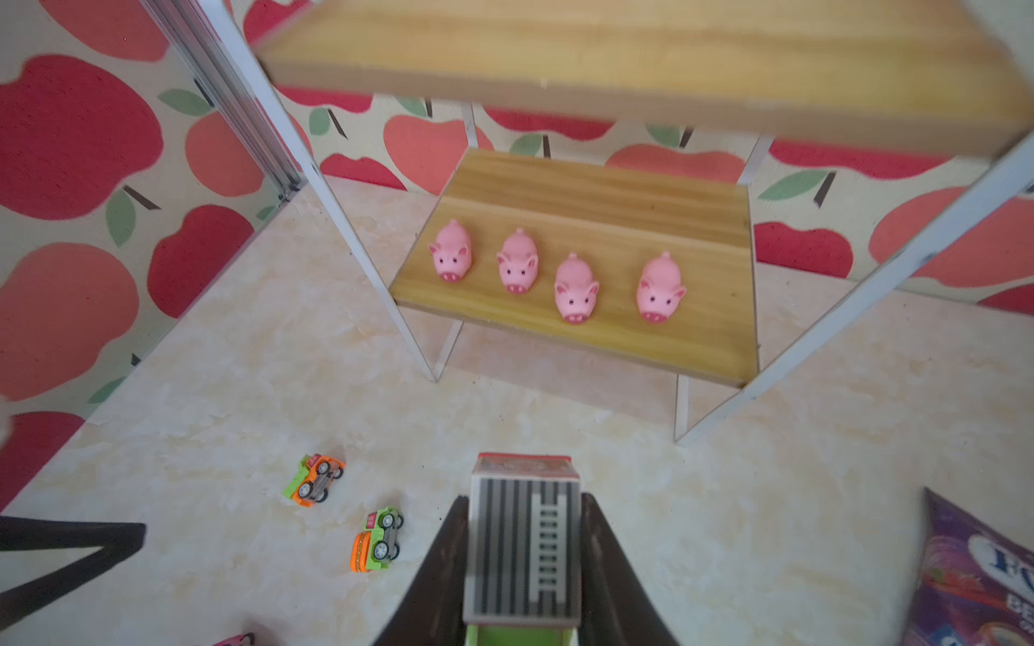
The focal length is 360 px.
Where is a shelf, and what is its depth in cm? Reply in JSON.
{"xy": [616, 185], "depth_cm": 35.9}
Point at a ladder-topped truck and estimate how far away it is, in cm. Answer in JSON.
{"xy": [523, 548], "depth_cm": 7.9}
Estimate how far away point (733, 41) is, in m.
0.138
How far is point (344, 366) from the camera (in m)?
0.454
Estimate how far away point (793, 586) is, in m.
0.315
